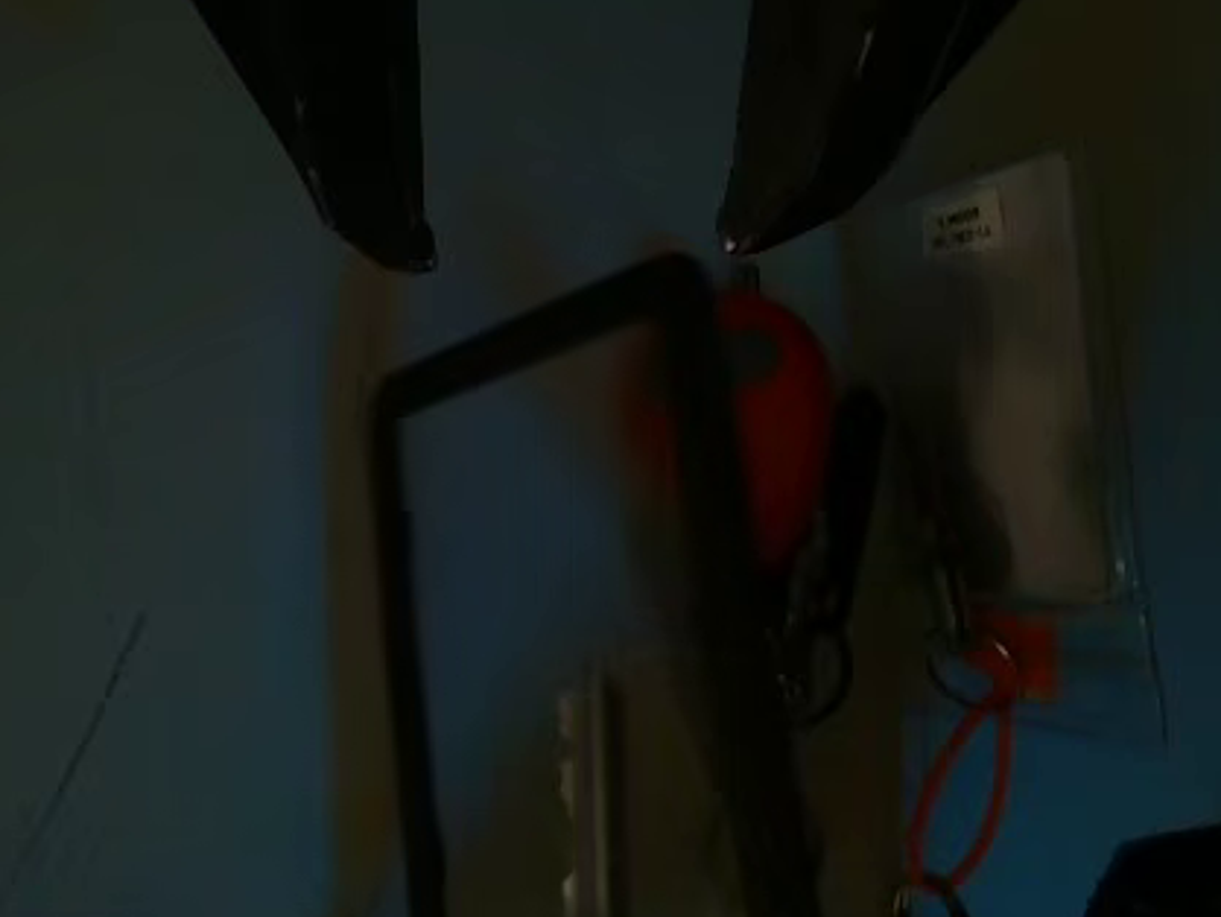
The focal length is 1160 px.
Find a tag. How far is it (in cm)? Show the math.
Location: (956, 226)
Endpoints: (924, 225), (1003, 218)
Apparent span = sqrt((1003 - 924)**2 + (225 - 218)**2) = 79 px
Physical span ~ 1.8 cm
Distance from the camera = focal length * physical span / apparent span = 1160 * 1.8 / 79 = 26.4 cm
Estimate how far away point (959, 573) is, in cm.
26.7
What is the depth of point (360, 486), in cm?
20.1
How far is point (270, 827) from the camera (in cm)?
18.2
